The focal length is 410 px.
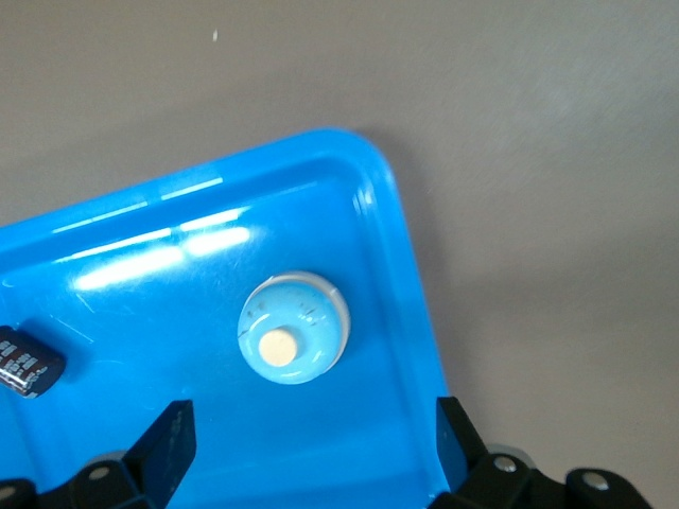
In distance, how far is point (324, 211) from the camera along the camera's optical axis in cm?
23.8

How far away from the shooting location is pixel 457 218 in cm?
23.1

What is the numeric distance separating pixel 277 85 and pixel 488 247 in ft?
0.499

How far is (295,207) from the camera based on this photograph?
0.788ft

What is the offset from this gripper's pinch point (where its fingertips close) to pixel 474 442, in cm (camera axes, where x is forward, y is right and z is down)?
(-4.8, 4.9, -0.7)

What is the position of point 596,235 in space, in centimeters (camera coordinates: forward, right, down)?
(22.2, 13.9, -1.1)

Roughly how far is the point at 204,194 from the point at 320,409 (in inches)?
5.85

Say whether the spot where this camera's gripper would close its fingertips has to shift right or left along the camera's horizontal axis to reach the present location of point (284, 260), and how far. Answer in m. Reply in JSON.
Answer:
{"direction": "left", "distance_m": 0.023}

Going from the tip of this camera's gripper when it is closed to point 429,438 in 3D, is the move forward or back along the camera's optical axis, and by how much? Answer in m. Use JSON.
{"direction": "forward", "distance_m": 0.057}

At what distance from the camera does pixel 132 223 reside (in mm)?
240

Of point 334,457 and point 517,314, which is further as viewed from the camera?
point 334,457

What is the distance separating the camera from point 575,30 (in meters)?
0.209

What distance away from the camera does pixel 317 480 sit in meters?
0.266

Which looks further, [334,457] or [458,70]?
[334,457]

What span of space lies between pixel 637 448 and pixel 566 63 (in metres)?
0.220

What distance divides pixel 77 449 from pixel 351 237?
0.249m

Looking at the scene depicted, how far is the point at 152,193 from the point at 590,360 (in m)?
0.260

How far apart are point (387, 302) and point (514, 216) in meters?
0.085

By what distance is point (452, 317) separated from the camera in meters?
0.240

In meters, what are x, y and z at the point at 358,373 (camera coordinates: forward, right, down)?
(0.251, 0.010, 0.072)

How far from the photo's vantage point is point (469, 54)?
21.8 centimetres

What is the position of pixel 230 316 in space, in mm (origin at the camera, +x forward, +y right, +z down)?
(258, -70, 38)

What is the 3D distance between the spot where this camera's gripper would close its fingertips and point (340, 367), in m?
0.089

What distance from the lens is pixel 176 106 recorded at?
0.808ft

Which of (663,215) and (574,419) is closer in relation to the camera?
(663,215)

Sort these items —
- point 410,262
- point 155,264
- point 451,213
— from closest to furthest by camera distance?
1. point 410,262
2. point 451,213
3. point 155,264

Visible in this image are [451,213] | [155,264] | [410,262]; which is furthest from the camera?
[155,264]
